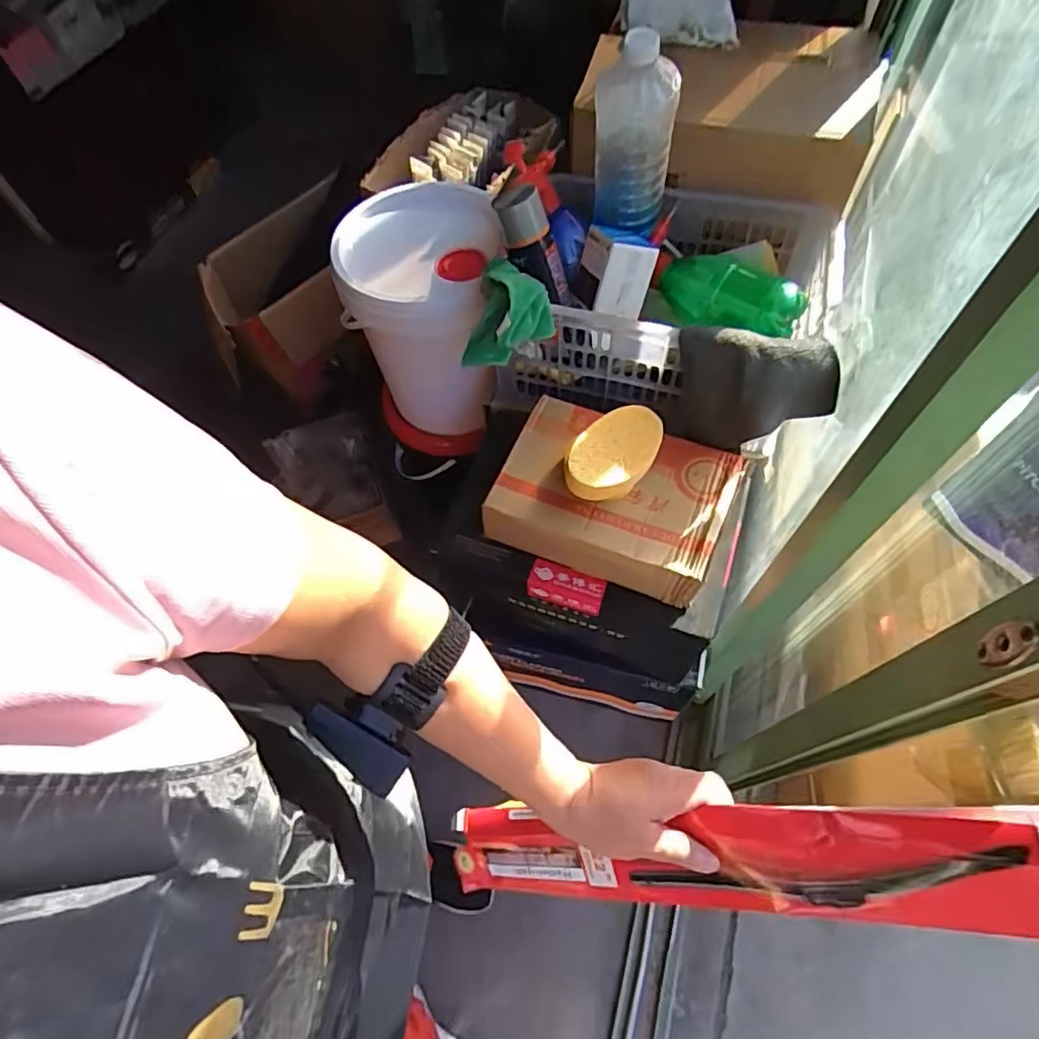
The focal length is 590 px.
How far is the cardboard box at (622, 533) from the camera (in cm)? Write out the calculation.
Edges: (505, 462), (718, 538)
Actual size ≈ 30.6 cm
Size in pixels = √((718 - 505)² + (538 - 462)²) = 226 px
Depth = focal length × actual size / size in pixels = 590 × 30.6 / 226 = 79.9 cm
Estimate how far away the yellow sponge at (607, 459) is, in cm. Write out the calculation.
Edges: (573, 495), (655, 413)
Actual size ≈ 14.9 cm
Size in pixels = √((655 - 573)² + (495 - 413)²) = 116 px
Depth = focal length × actual size / size in pixels = 590 × 14.9 / 116 = 75.8 cm
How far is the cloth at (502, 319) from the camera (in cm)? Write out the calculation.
Edges: (504, 257), (504, 366)
Actual size ≈ 14.1 cm
Size in pixels = 366 - 257 = 109 px
Depth = focal length × actual size / size in pixels = 590 × 14.1 / 109 = 76.3 cm
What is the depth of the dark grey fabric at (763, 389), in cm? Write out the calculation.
Edges: (678, 389), (838, 389)
Actual size ≈ 20.3 cm
Size in pixels = 838 - 678 = 160 px
Depth = focal length × actual size / size in pixels = 590 × 20.3 / 160 = 74.9 cm
